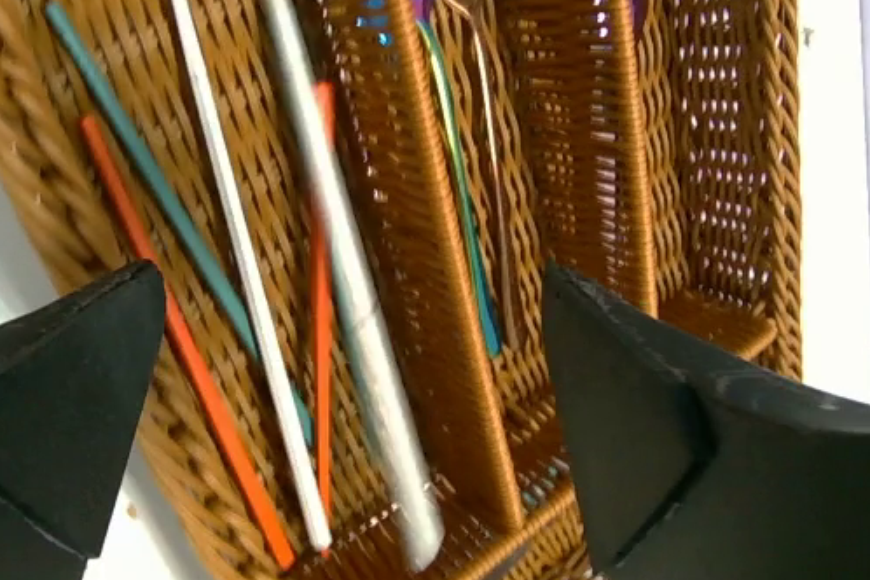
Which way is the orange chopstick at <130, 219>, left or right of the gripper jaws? left
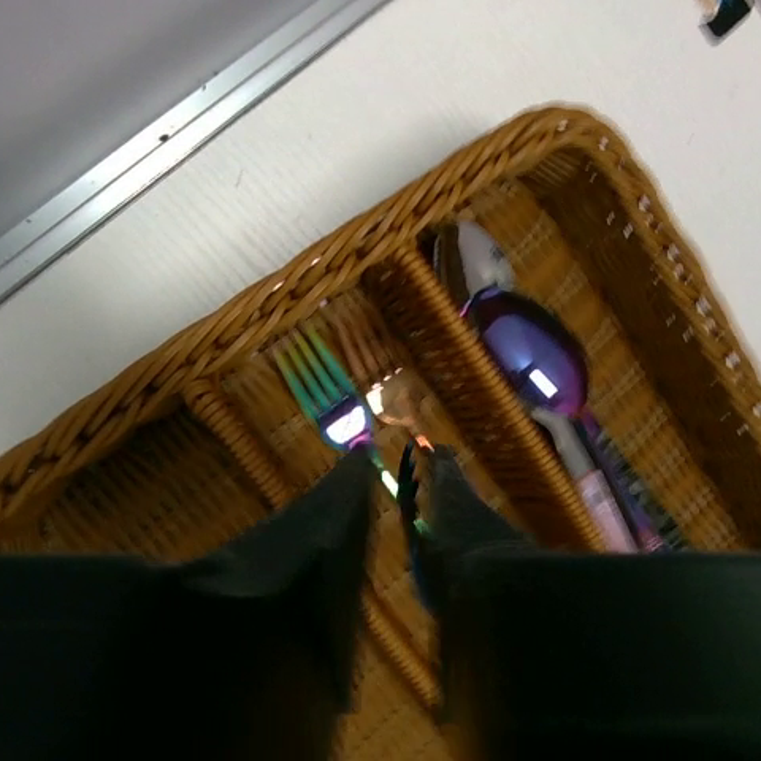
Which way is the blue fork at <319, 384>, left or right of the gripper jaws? left
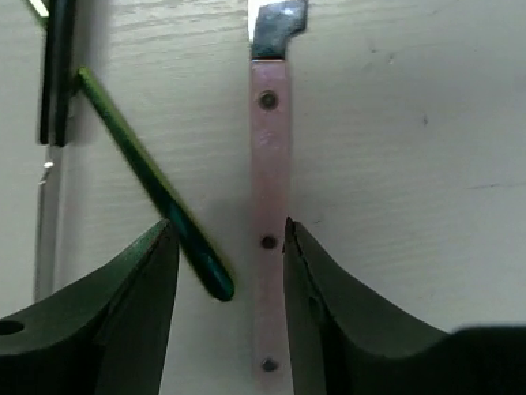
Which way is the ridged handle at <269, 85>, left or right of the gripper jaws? right
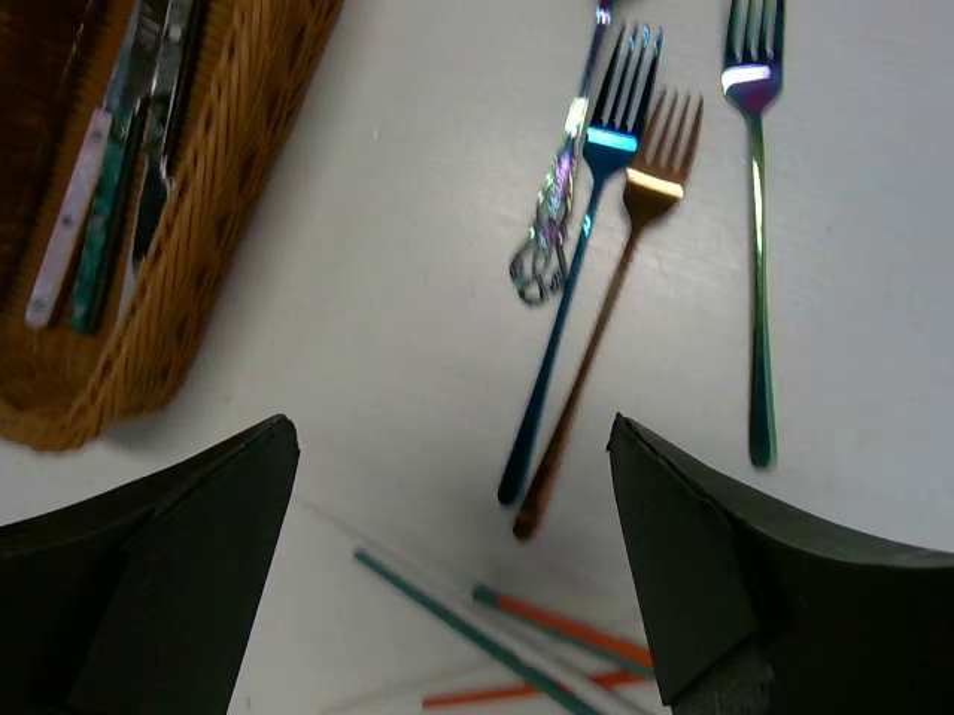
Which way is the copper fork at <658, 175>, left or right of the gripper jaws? right
